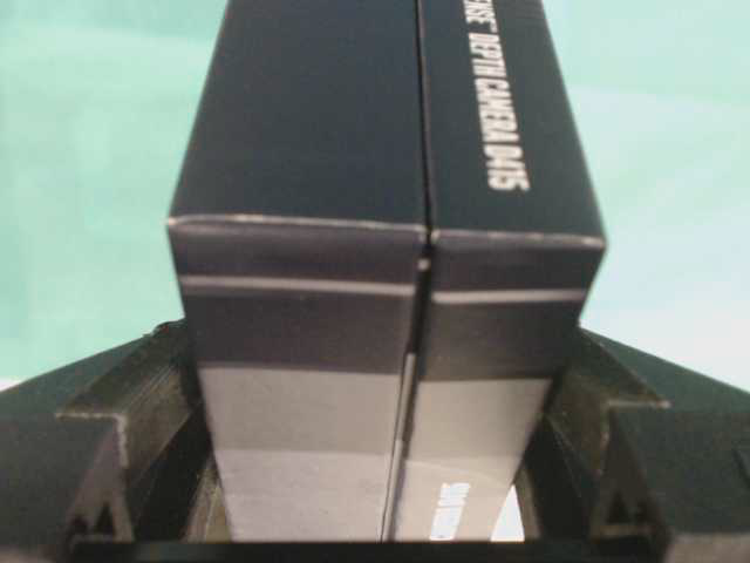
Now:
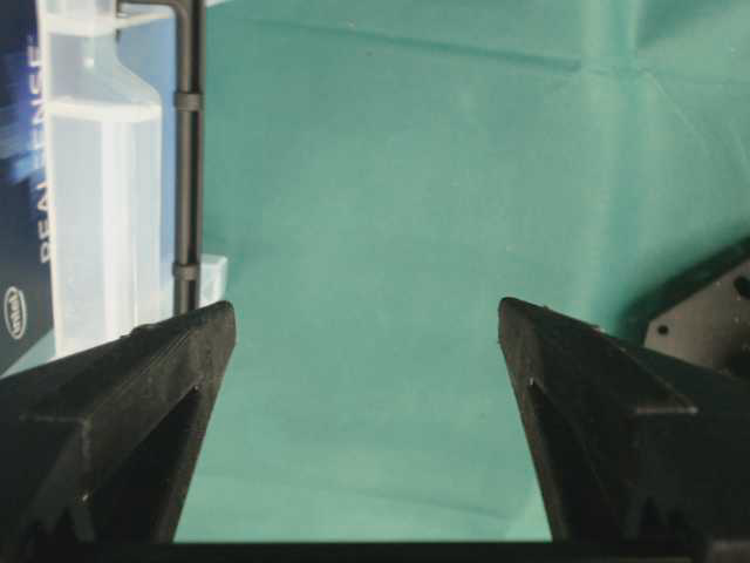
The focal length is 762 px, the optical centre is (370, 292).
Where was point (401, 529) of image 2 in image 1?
out of view
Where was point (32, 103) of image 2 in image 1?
out of view
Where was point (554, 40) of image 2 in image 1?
out of view
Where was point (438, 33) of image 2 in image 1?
out of view
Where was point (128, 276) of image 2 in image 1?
out of view
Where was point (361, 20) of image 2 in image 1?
out of view
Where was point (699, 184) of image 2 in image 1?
out of view
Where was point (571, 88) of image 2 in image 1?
out of view
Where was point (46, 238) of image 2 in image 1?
out of view
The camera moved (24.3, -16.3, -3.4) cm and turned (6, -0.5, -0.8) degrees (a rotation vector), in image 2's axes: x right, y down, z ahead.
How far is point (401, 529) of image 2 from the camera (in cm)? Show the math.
Match in image 1: out of view, so can't triangulate
Estimated depth ~ 42.8 cm
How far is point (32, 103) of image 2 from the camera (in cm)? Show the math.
Match in image 1: out of view, so can't triangulate
Estimated depth ~ 26.6 cm
